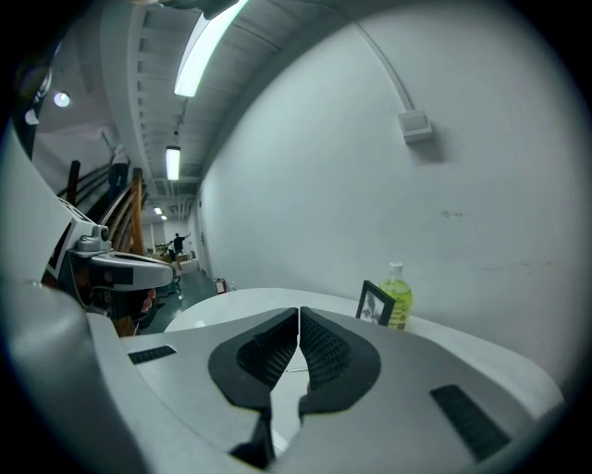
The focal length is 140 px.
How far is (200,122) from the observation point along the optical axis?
1.323 metres

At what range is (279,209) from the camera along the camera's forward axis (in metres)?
0.783

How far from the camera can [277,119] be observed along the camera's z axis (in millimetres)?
720

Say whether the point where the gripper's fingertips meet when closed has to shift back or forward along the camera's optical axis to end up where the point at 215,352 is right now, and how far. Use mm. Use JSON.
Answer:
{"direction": "back", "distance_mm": 65}

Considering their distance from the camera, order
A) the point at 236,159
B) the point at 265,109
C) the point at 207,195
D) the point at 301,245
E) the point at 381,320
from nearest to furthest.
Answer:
1. the point at 381,320
2. the point at 301,245
3. the point at 265,109
4. the point at 236,159
5. the point at 207,195

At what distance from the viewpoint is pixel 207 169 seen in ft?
6.953

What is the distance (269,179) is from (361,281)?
0.758 metres

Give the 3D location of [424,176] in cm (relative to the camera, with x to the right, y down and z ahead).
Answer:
(36.2, -18.3, 31.0)

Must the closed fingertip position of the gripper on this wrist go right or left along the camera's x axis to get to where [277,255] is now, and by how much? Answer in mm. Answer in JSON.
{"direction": "left", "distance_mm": 135}

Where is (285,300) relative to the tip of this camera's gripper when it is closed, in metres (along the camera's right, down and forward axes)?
(-0.057, 0.214, 0.470)

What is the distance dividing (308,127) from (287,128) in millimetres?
170

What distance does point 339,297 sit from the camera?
1.811 feet

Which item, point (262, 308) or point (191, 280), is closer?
point (262, 308)

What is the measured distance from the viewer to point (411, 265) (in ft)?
1.198

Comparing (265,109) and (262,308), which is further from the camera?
(265,109)

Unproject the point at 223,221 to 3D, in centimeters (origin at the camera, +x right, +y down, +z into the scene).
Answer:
(-94.2, -20.8, 158.8)

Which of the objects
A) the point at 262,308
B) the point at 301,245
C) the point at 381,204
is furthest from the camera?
the point at 301,245

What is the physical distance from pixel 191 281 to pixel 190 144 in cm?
303.7

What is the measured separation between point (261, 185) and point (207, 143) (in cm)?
202.3

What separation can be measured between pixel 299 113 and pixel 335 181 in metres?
0.466

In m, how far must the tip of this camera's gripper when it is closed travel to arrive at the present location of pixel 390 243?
0.427

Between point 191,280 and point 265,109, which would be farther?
point 191,280

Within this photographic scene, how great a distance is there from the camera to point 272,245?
2.882 feet

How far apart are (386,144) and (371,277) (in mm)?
460

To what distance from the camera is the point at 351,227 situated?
50.2 centimetres

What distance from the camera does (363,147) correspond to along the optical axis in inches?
16.66

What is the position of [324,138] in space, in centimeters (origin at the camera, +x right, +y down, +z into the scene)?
(10.4, -43.5, 52.7)
